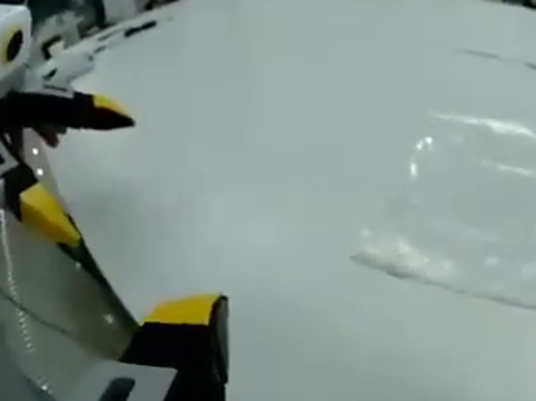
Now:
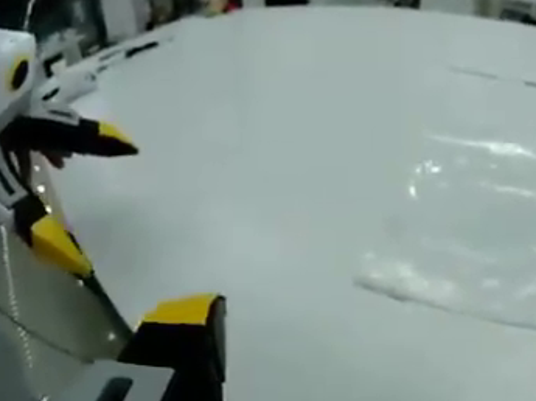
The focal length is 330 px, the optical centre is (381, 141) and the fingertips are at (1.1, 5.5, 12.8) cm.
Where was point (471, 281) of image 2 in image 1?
[472, 259]
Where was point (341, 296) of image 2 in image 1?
[340, 274]
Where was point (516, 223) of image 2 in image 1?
[517, 202]
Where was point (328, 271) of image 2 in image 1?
[326, 249]
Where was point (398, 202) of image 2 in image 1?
[398, 180]
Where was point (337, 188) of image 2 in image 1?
[337, 165]
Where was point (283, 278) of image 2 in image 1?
[281, 256]
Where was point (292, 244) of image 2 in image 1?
[291, 221]
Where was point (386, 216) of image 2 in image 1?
[385, 194]
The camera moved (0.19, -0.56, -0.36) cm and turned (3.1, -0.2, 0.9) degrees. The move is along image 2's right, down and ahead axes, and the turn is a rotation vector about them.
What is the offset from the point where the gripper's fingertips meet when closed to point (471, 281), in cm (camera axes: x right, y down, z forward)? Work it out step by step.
Same point in image 1: (472, 259)
Lens distortion: too large to triangulate
Estimated depth ~ 20.6 cm
Right of the camera ~ 6.2 cm
Down from the camera ~ 9.6 cm
Offset = (right, down, depth) - fingertips = (6.2, 9.6, 20.6) - (1.1, 5.5, 12.8) = (5.1, 4.1, 7.8) cm
Between the fingers? no
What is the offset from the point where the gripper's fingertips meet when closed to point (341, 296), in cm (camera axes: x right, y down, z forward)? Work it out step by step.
Same point in image 1: (340, 274)
Lens distortion: too large to triangulate
Estimated depth ~ 19.8 cm
Right of the camera ~ -2.7 cm
Down from the camera ~ 10.1 cm
Offset = (right, down, depth) - fingertips = (-2.7, 10.1, 19.8) - (1.1, 5.5, 12.8) = (-3.8, 4.6, 7.0) cm
Between the fingers? no
